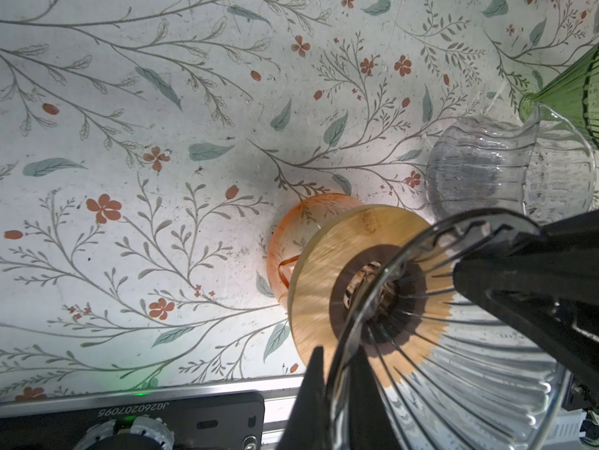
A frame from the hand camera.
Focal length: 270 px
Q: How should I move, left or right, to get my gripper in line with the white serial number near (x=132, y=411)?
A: Left
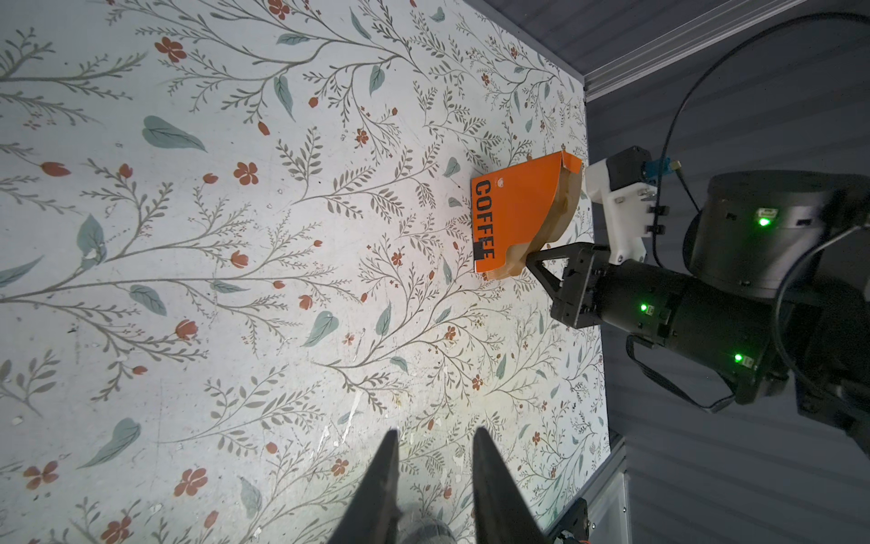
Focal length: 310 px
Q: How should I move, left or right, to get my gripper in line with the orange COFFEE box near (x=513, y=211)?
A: Right
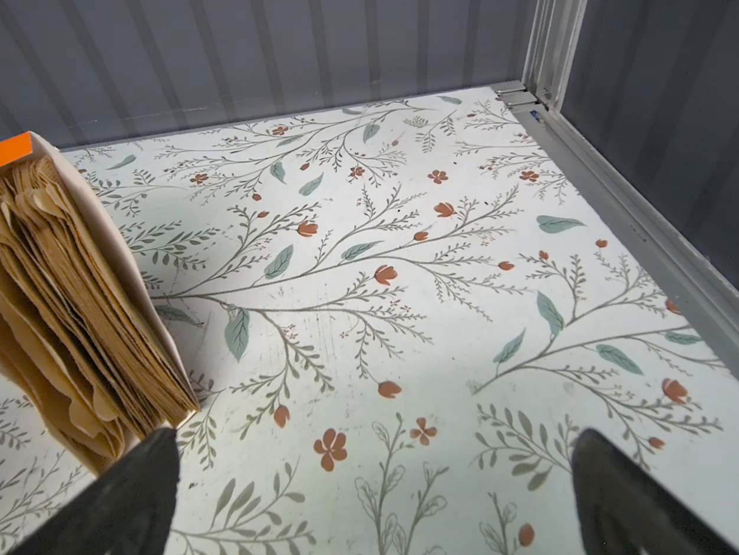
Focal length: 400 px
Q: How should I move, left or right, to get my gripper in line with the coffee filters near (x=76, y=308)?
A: Left
